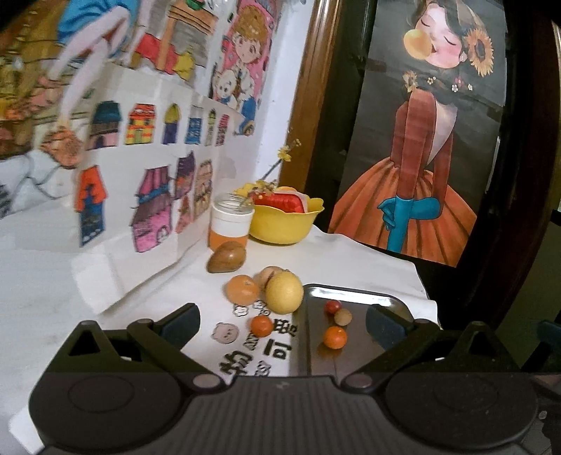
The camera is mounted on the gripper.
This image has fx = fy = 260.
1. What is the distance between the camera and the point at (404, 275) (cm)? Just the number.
58.7
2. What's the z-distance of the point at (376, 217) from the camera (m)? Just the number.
0.926
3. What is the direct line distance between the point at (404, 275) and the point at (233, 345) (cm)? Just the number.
46.0
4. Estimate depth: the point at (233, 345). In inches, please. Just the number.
12.0
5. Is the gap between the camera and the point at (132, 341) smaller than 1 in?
No
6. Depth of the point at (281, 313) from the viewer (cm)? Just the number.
37.3
